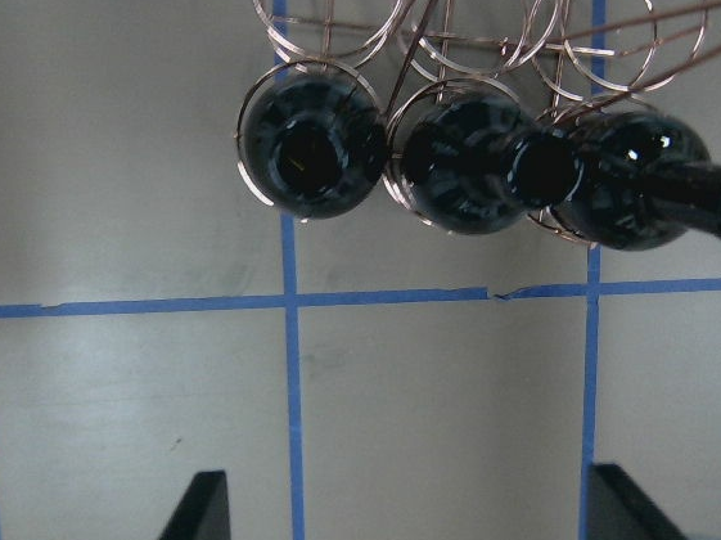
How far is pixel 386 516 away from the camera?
0.492 meters

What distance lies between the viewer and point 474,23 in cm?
43.2

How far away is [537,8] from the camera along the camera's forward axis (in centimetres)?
43.2

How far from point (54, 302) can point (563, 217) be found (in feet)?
1.220

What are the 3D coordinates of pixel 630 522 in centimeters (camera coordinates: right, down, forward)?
(5.5, 5.1, 12.1)

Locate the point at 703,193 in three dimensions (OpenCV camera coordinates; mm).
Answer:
(132, -29, 227)

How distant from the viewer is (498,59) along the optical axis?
0.438 meters

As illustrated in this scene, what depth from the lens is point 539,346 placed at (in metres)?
0.473

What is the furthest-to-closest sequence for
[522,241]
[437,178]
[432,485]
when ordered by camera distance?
[432,485], [522,241], [437,178]

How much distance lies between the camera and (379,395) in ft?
1.559

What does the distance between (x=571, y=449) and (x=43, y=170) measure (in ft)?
1.529

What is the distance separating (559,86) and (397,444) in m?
0.305

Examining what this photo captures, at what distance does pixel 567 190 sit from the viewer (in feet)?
0.666

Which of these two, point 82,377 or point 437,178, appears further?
point 82,377

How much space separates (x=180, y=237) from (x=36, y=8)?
19.1cm

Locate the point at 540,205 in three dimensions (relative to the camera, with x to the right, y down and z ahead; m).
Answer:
(0.062, -0.022, 0.204)

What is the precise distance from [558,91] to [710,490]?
1.166 ft

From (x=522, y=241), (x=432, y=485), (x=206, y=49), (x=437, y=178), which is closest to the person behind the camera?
(x=437, y=178)

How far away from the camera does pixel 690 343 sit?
478 millimetres

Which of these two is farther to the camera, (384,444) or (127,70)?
(384,444)

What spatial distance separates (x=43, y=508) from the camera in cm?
48.0

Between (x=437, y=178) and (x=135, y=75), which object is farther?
(x=135, y=75)

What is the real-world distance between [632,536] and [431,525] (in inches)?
15.96
